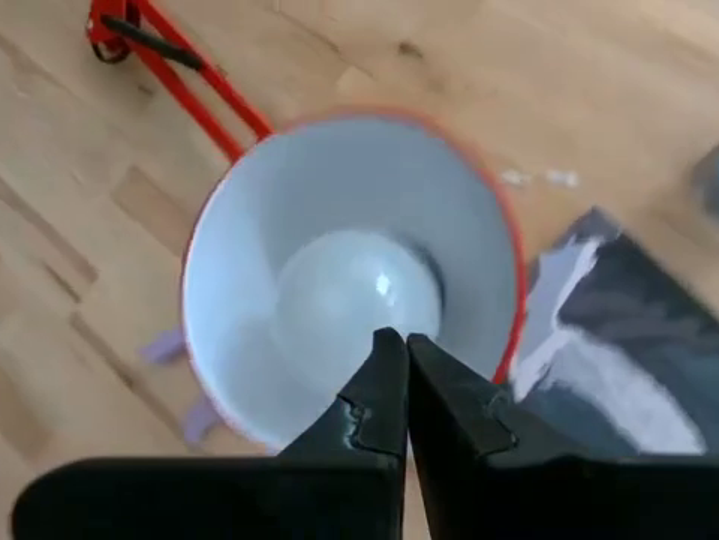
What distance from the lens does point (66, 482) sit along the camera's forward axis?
0.114 feet

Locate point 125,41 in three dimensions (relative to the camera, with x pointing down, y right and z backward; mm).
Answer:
(-171, -175, -363)

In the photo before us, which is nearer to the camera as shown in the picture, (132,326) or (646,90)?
(646,90)

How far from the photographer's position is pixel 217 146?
33.5 cm

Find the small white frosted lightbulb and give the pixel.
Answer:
[355, 299]

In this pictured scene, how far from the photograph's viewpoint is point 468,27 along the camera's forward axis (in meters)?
0.31

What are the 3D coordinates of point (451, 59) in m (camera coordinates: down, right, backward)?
(-0.132, 0.058, -0.306)

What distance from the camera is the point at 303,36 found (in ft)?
1.09

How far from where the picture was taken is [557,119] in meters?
0.28

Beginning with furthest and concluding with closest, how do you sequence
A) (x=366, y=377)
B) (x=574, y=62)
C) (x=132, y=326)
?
(x=132, y=326), (x=574, y=62), (x=366, y=377)

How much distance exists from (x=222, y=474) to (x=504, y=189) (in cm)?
27.5

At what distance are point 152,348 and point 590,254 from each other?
276 mm

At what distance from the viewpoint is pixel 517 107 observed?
11.48 inches

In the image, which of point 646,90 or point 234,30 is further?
point 234,30

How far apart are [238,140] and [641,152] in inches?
9.80

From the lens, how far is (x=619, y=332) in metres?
0.25

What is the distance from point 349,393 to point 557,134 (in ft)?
0.85

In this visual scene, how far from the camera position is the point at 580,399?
0.25 meters
